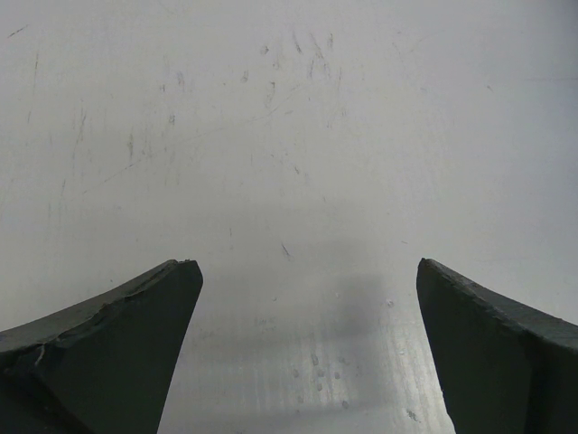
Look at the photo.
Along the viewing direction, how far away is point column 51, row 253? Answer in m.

It's 0.202 metres away.

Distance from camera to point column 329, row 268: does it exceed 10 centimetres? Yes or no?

yes

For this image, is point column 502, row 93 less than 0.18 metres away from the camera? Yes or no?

no

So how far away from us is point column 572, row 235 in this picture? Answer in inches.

Its depth is about 8.2 inches.

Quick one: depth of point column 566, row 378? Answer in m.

The camera is 0.062 metres from point column 566, row 378.

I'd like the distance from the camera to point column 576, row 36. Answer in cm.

The depth is 26.4 centimetres.

